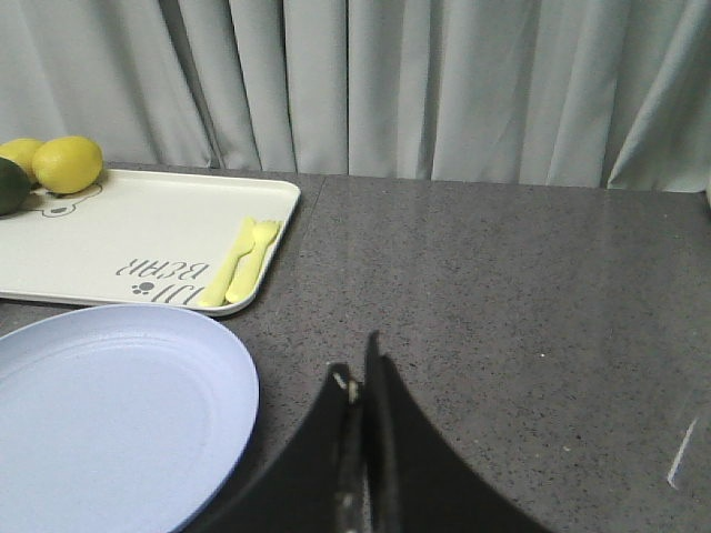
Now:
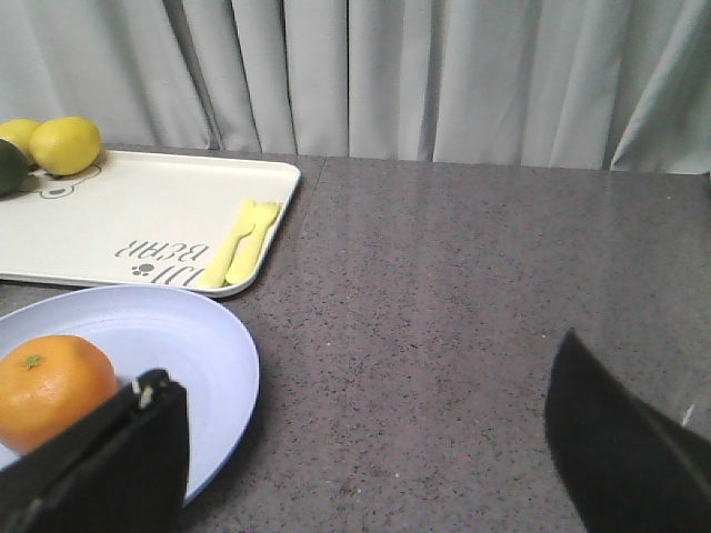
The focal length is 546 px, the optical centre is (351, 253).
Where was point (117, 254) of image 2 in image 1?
[117, 273]
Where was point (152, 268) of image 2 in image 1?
[152, 286]
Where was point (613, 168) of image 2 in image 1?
[610, 186]
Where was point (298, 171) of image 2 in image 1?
[298, 189]
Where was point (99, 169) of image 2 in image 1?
[100, 187]
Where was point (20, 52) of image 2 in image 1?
[24, 73]
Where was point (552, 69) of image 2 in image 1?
[549, 89]
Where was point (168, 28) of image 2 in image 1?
[170, 49]
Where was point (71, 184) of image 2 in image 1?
[73, 203]
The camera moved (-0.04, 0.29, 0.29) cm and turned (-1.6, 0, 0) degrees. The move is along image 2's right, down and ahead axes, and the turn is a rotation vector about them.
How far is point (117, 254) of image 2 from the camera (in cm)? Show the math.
In image 1: (117, 273)
Lens distortion: small
Without the rotation = (117, 273) rotated by (1.6, 0, 0) degrees = (117, 258)
Shift in y = 258 - 254 = 4 px, too small to triangulate
Depth by eye ~ 52.9 cm
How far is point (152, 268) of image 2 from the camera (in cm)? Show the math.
In image 1: (152, 286)
Lens distortion: small
Without the rotation = (152, 286) rotated by (1.6, 0, 0) degrees = (152, 271)
Shift in y = 271 - 268 = 3 px, too small to triangulate
Depth by eye ~ 51.1 cm
